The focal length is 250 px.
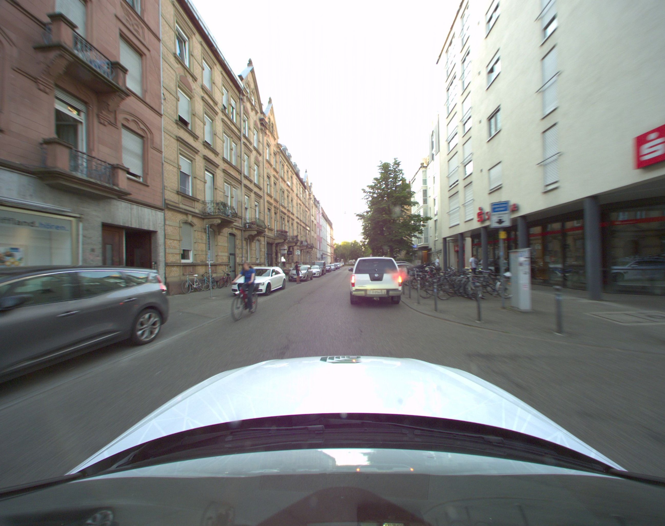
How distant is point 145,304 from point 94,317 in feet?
3.28

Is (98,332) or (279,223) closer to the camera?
(98,332)

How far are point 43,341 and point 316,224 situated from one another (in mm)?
59710

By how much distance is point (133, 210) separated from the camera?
1015 cm

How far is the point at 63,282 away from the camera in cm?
401

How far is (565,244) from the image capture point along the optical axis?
1078cm

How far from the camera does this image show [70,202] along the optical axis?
26.0 ft

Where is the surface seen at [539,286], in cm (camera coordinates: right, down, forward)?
(901, 109, 1105)

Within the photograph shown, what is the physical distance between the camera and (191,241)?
14.1 m

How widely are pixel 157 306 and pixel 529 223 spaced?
15.9m

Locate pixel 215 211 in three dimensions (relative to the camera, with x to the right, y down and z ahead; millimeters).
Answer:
(-7986, -3235, 16305)

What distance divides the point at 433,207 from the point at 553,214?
20.4m

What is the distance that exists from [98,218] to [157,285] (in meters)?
5.85

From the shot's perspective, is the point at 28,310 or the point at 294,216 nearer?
the point at 28,310

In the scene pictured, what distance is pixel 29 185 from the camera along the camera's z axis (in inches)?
273

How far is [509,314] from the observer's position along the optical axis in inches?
257

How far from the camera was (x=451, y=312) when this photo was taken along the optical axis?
281 inches

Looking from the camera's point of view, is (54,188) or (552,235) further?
(552,235)

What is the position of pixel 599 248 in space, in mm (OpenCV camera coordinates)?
(10027, -478, 9524)

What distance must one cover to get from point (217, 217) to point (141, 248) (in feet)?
14.0

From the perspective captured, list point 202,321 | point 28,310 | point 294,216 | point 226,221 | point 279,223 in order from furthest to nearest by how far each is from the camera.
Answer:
point 294,216, point 279,223, point 226,221, point 202,321, point 28,310

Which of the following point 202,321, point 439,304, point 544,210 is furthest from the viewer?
point 544,210

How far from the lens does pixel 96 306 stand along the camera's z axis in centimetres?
416
